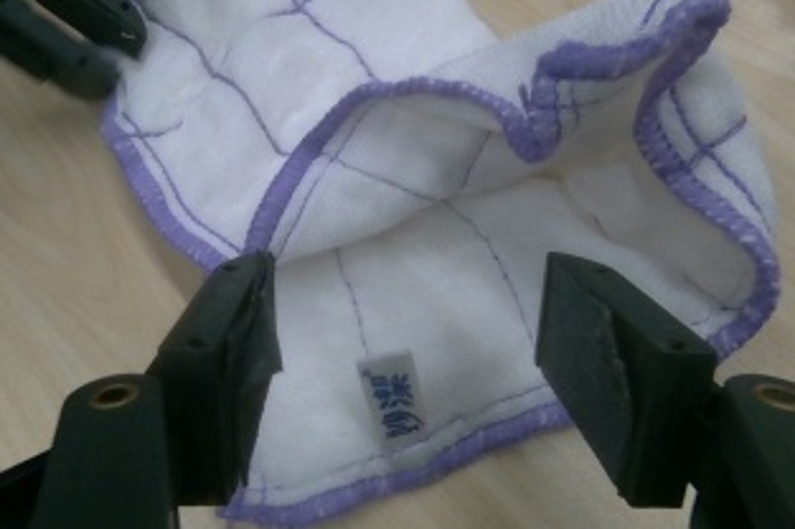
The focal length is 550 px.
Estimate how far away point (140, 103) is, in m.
0.19
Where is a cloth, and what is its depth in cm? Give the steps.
Position in the image: (351, 136)
Edges: (177, 243), (743, 113)
Size in pixels = sqrt((743 - 177)^2 + (243 - 113)^2) = 581 px
True size: about 14.7 cm
Distance from the camera = focal length * true size / size in pixels = 550 * 14.7 / 581 = 13.9 cm
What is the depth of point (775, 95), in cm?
16.6
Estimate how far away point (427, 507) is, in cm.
13.3
